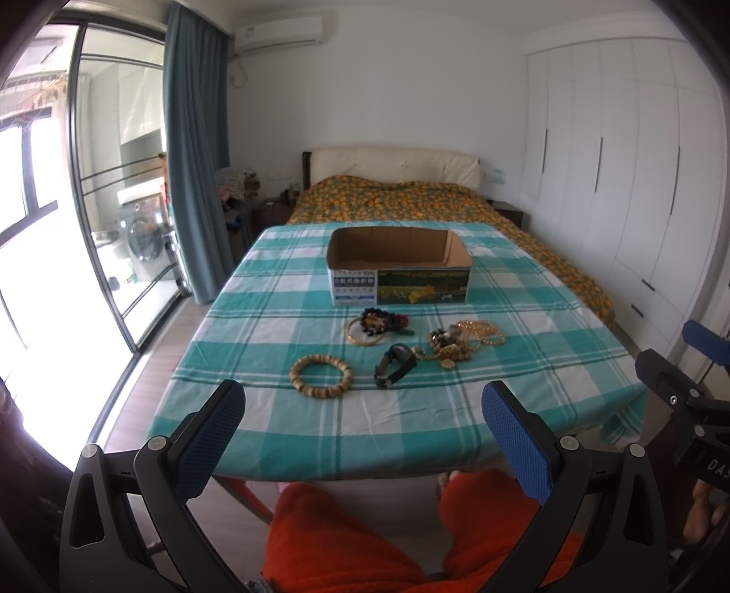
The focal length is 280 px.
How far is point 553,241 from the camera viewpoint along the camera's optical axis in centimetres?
226.5

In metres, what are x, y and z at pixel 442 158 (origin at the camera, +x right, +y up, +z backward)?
(0.766, 1.376, -2.379)

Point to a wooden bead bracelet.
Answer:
[322,377]

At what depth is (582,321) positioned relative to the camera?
49.1 centimetres

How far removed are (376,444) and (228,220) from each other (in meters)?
2.315

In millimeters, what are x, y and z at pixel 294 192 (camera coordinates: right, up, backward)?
(-682, 1108, -2629)

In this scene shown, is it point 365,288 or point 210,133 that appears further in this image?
point 210,133

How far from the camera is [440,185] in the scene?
7.851 feet

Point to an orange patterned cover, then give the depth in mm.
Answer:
(411,201), 2259 mm

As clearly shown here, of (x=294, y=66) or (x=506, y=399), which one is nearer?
(x=506, y=399)

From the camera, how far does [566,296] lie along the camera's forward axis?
1.893 ft

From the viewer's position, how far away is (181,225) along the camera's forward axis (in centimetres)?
159.0

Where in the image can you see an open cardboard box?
[399,267]

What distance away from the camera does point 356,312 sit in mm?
539

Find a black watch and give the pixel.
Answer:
(395,365)

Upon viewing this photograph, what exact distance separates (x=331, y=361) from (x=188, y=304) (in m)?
2.002

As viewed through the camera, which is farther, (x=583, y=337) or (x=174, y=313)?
(x=174, y=313)

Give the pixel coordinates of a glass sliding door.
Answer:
[91,205]

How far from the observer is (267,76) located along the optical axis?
1.957m

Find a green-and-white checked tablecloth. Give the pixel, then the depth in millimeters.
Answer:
(283, 319), 517 millimeters

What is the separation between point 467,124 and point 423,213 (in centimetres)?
126.5

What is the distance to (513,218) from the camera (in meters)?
2.539

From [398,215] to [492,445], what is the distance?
1947 millimetres
